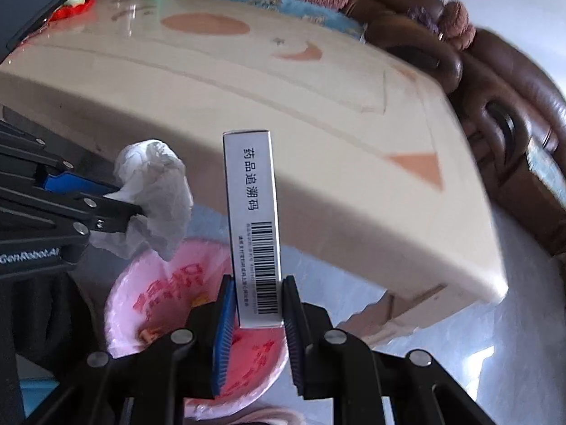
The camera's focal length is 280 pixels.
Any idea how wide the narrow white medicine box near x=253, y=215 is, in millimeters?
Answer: 20
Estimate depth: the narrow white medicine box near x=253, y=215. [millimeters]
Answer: 111
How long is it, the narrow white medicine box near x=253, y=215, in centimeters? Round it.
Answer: 8
